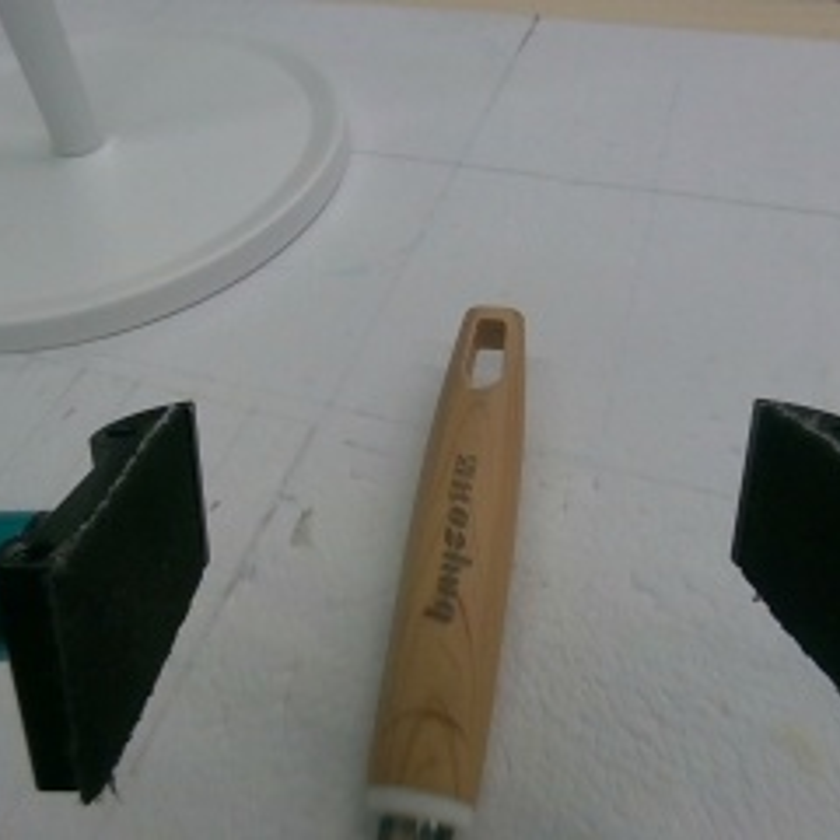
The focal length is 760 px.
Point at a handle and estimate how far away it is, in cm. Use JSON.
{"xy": [460, 533], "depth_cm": 16.0}
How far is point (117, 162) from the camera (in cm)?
28.6
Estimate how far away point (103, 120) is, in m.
0.308
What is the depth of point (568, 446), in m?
0.200
